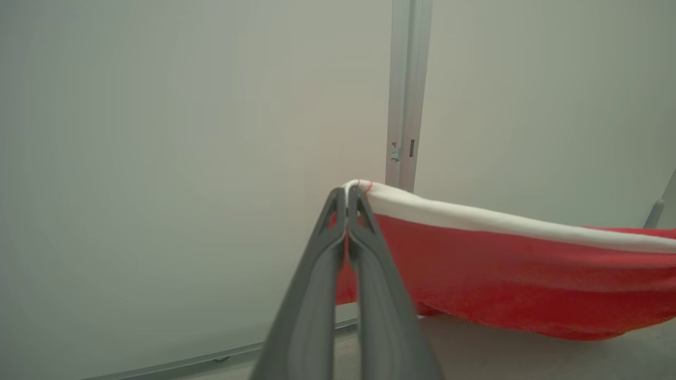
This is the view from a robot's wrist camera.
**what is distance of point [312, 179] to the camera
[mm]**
394

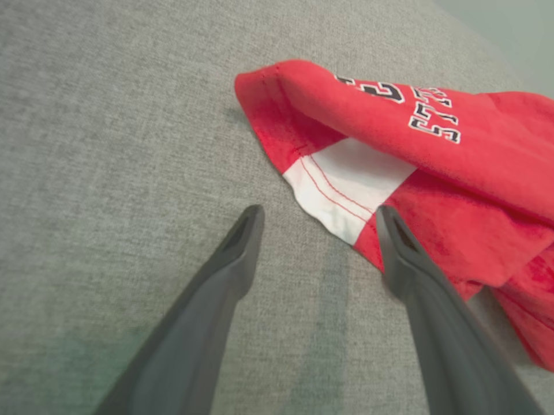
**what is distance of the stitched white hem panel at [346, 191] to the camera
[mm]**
117

